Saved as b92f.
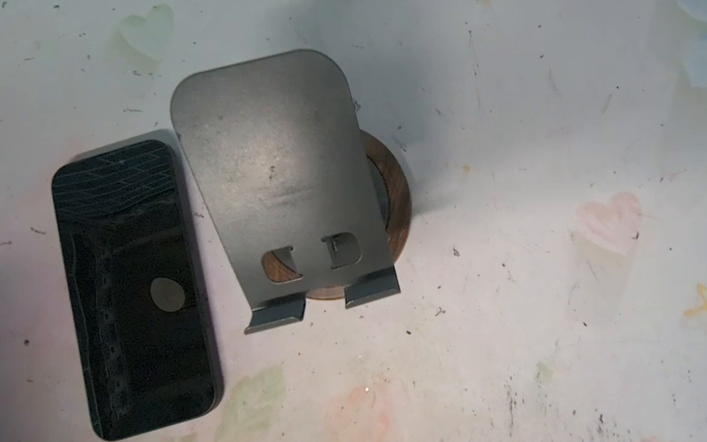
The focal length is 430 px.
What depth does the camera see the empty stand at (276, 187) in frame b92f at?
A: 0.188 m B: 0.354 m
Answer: A
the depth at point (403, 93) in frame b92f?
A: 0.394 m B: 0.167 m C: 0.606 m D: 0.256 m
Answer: D
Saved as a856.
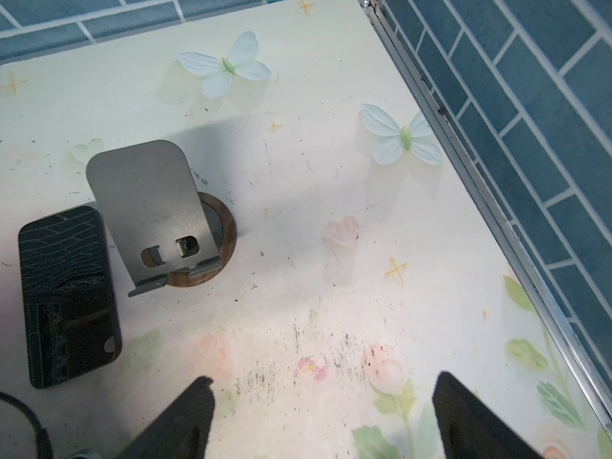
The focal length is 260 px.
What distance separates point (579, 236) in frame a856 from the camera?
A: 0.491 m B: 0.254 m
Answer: B
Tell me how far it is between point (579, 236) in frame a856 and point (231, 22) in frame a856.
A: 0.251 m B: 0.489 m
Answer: B
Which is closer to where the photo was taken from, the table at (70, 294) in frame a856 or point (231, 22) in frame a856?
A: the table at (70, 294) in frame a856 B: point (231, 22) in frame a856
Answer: A
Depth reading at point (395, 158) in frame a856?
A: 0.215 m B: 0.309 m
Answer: B
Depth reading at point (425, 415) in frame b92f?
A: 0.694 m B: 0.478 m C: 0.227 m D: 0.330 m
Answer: C
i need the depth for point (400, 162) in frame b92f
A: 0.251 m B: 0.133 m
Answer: A
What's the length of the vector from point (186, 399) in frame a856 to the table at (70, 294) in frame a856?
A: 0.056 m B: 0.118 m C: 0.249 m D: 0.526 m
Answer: C
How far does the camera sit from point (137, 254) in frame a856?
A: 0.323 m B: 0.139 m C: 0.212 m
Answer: C
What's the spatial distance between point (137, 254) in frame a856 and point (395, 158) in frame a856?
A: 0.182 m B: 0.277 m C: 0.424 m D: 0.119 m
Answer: B
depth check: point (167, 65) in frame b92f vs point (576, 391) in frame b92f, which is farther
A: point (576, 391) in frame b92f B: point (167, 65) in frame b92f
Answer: B
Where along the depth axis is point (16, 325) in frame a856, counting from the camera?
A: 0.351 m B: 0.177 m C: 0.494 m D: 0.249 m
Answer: D
